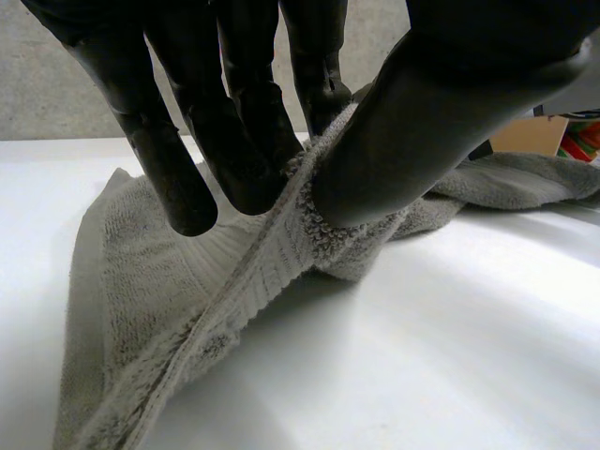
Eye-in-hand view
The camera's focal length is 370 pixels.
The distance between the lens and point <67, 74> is 58.6 cm.
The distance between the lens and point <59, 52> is 57.1 cm.
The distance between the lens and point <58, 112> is 59.7 cm.
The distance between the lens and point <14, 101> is 55.9 cm.
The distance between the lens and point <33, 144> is 56.1 cm.
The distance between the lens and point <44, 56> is 56.1 cm.
